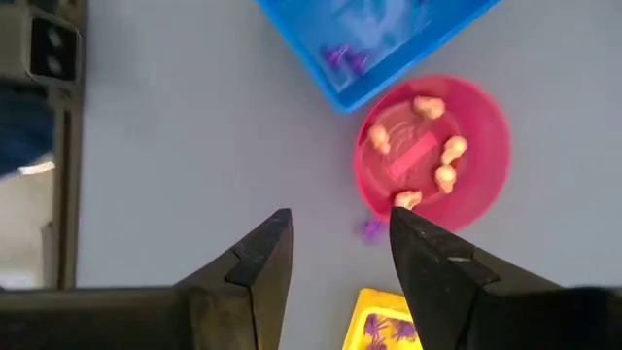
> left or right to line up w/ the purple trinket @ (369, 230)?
right
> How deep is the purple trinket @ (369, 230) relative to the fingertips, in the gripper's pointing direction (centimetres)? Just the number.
15.1
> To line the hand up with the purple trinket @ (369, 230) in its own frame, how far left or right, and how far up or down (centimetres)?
right: 4.4; down: 9.0
